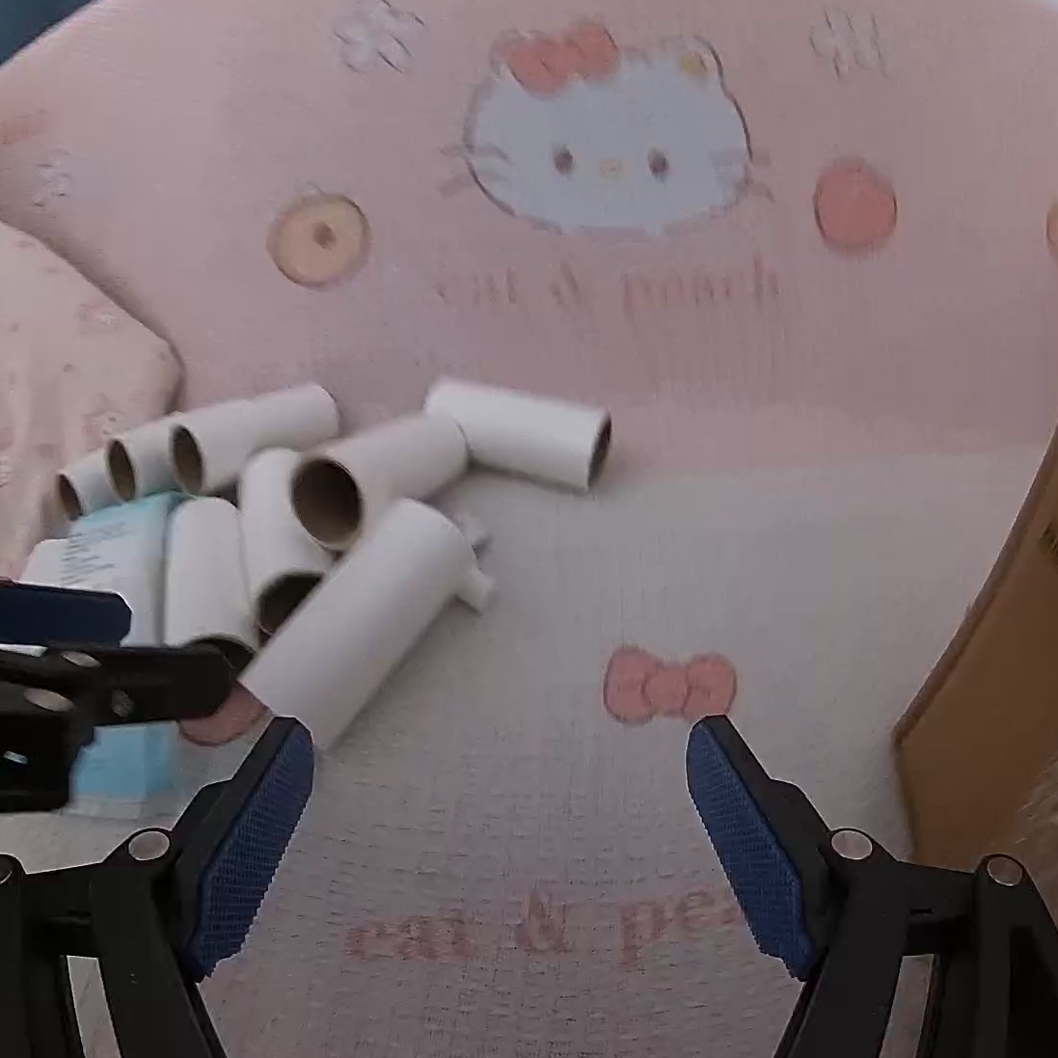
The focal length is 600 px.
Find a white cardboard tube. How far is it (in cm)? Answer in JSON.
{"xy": [516, 432], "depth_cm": 31.4}
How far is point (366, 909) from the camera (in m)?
0.174
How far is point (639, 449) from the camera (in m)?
0.342
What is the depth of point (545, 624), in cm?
26.0
